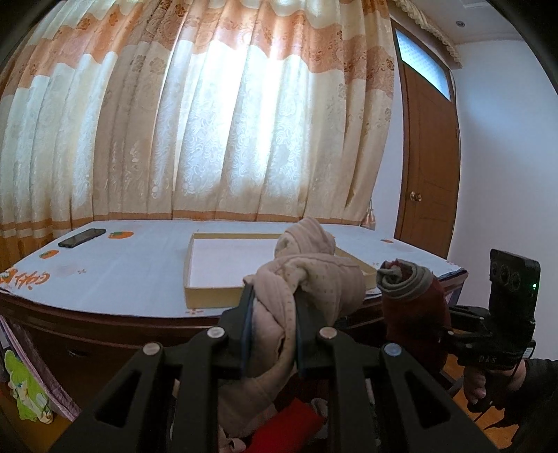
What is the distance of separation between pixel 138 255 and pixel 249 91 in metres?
0.640

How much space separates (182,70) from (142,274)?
69.7 centimetres

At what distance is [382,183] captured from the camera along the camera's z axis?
38.92 inches

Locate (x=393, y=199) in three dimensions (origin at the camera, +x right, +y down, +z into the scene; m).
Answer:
(0.672, -0.213, 1.045)

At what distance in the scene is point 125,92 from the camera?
18.52 inches

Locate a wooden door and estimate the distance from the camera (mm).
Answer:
[429,167], 1073 mm

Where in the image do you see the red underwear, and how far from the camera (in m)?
(412, 314), 0.139 m

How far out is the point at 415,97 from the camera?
921 millimetres

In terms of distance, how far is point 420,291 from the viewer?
0.134 metres

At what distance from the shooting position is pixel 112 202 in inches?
23.71

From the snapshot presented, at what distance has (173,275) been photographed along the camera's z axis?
0.306m

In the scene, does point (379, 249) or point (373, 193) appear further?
point (373, 193)

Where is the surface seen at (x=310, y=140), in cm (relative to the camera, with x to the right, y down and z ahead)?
(14.6, -38.5, 77.1)

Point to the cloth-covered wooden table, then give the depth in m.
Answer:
[105, 272], 0.271 m

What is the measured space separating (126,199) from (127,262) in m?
0.428

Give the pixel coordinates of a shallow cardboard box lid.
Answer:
(209,279)

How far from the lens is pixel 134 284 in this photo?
25.6 cm

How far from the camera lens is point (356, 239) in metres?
0.670

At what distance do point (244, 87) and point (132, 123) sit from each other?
0.412m

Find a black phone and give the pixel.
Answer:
(82,238)

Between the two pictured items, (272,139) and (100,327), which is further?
(272,139)

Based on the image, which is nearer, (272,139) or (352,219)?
(272,139)
